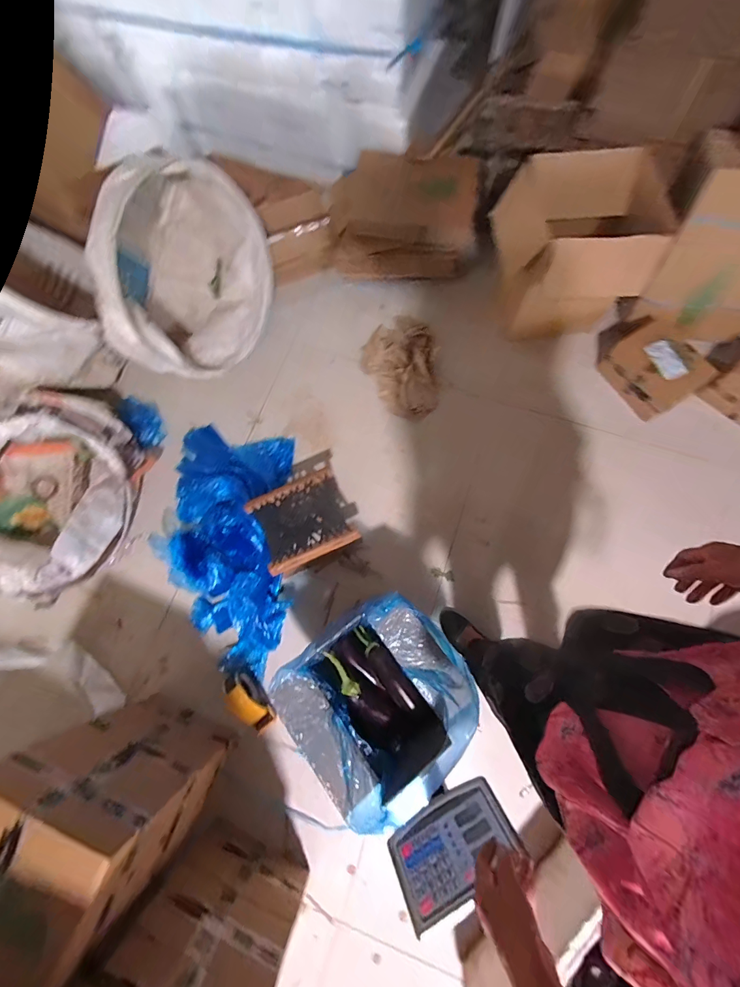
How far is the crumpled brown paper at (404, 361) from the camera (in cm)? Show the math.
Edge pixels: (402, 315), (402, 418)
True size: about 37.2 cm
Size in the image = 418 - 315 = 103 px
Focal length: about 380 px
Depth = focal length * true size / size in the image = 380 * 37.2 / 103 = 137.2 cm
